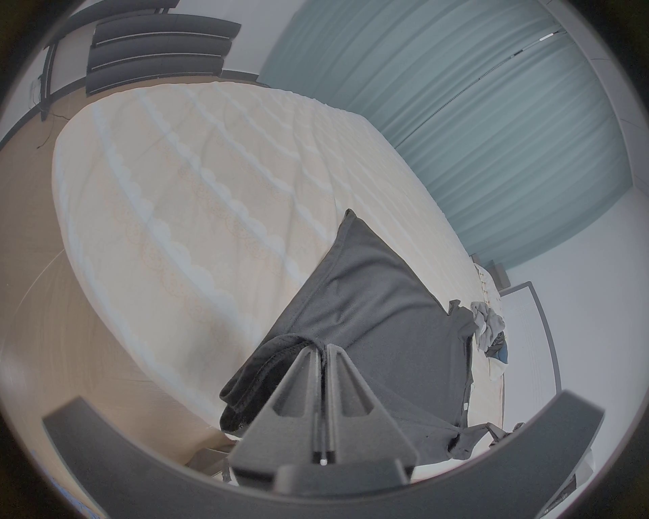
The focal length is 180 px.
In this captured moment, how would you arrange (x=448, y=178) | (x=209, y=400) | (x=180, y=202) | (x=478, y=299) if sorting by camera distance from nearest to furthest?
(x=209, y=400), (x=180, y=202), (x=478, y=299), (x=448, y=178)

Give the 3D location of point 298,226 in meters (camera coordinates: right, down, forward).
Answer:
(-0.031, -0.041, 0.215)

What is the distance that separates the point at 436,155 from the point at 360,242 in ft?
4.697

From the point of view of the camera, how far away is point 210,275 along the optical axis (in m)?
0.133

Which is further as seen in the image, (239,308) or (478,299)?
(478,299)

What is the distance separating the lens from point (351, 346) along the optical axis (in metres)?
0.182

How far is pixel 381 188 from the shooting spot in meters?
0.456

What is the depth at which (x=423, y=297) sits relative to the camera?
0.331m

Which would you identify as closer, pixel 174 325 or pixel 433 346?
pixel 174 325

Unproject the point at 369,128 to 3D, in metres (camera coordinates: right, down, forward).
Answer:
(0.272, -0.770, 0.864)

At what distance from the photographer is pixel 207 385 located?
9.9 cm

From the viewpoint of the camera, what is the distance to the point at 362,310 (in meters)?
0.212

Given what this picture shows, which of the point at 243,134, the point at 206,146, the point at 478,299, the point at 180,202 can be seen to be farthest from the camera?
the point at 478,299

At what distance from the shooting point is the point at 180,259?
0.397 ft

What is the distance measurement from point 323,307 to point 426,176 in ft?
5.099

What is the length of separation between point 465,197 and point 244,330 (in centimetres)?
178.8

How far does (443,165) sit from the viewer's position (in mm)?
1134

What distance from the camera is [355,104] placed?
112.6cm

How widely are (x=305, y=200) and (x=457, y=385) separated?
53.8 centimetres

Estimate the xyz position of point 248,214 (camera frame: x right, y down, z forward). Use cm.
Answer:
(-8.1, -4.9, 17.7)

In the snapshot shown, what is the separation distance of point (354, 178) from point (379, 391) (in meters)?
0.397

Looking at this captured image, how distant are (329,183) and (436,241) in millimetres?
528

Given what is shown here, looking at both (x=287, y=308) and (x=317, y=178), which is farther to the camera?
(x=317, y=178)
